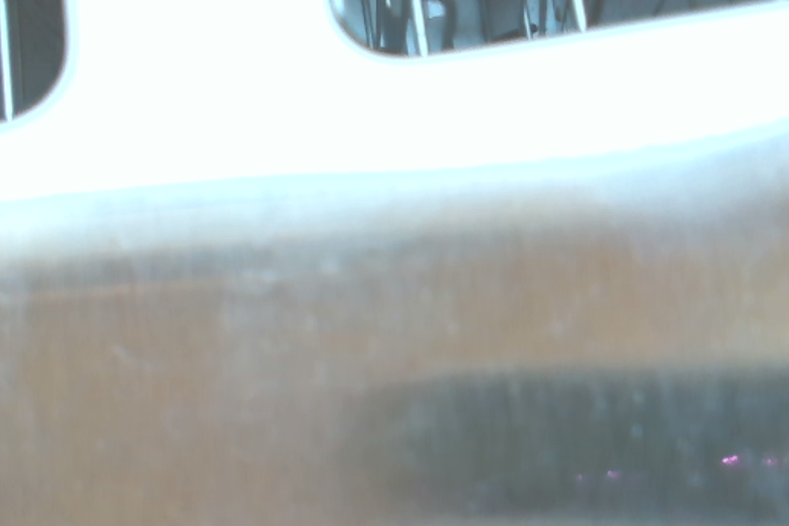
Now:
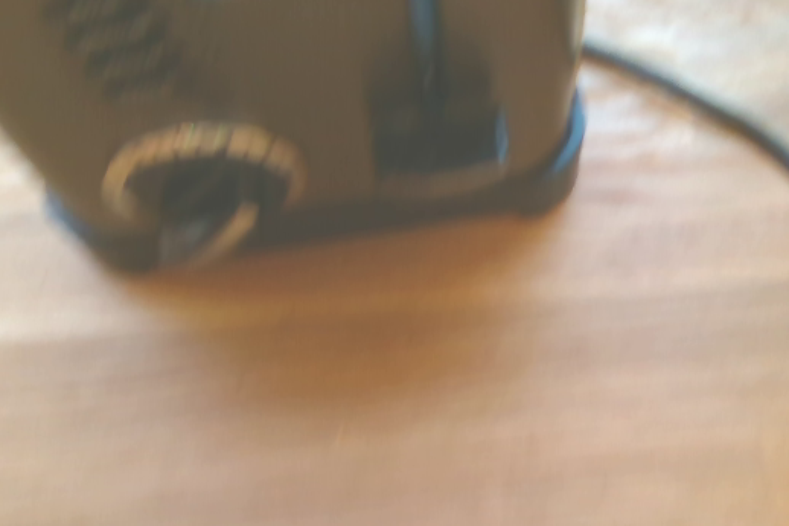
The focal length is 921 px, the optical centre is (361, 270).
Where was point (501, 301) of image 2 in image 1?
out of view
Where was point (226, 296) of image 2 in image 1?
out of view
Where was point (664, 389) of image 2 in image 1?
out of view
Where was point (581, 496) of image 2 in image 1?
out of view
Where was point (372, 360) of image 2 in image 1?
out of view
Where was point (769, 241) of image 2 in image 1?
out of view
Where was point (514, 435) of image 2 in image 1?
out of view
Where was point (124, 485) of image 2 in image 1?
out of view
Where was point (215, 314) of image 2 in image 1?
out of view
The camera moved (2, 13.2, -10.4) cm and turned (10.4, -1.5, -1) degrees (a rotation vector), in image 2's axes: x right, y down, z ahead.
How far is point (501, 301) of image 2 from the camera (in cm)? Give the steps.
Match in image 1: out of view, so can't triangulate
Estimated depth ≈ 29.3 cm
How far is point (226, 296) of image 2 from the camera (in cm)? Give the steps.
Match in image 1: out of view, so can't triangulate
Estimated depth ≈ 30.2 cm
